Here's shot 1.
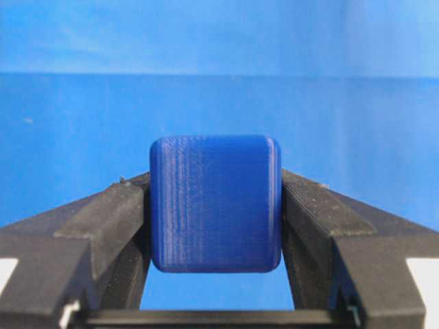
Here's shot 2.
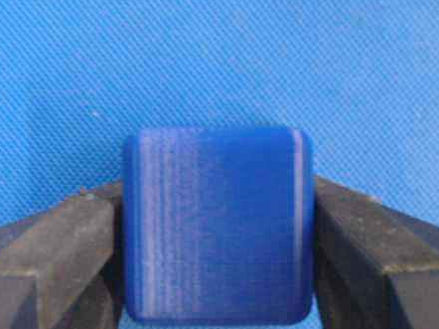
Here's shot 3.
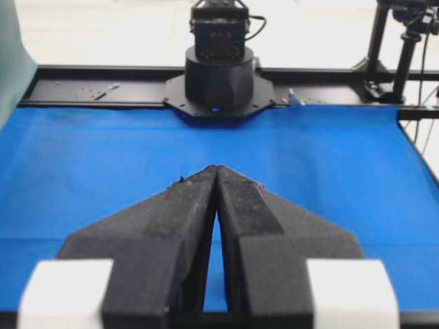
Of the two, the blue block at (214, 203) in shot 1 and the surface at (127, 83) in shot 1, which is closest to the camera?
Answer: The blue block at (214, 203) in shot 1
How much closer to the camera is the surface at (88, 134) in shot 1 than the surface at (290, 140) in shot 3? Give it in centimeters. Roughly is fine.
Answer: 37 cm
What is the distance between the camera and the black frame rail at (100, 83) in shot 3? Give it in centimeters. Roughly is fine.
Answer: About 90 cm
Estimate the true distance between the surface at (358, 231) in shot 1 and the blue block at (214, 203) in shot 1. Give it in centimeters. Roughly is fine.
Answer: About 4 cm
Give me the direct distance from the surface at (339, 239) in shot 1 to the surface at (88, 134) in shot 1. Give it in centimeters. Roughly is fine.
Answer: About 29 cm
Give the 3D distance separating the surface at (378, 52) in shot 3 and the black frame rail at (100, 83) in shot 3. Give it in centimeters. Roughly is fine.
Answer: About 57 cm
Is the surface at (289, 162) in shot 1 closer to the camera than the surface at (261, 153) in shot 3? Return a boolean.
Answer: True
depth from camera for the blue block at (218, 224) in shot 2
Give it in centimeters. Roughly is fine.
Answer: About 13 cm
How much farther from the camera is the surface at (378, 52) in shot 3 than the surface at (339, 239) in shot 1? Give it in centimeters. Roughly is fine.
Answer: 81 cm
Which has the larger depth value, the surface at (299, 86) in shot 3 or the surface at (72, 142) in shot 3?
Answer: The surface at (299, 86) in shot 3
